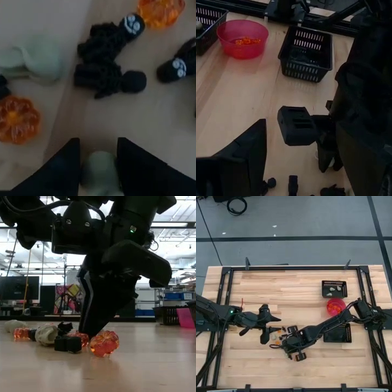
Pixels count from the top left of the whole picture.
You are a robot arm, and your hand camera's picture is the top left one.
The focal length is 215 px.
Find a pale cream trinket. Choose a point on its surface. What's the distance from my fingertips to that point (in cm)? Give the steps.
Where the fingertips would meet: pixel (95, 147), depth ≈ 10.9 cm
Pale cream trinket: pixel (102, 180), depth ≈ 9.2 cm
Forward = object depth - fingertip depth = 9.2 - 10.9 = -1.7 cm
Right of the fingertips ≈ 0.1 cm
Down from the fingertips ≈ 1.2 cm
Straight-line distance = √(forward² + right² + down²) = √((-1.7)² + 0.1² + 1.2²) = 2.1 cm
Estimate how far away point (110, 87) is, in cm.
10.3
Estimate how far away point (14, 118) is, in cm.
9.9
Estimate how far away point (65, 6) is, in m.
0.106
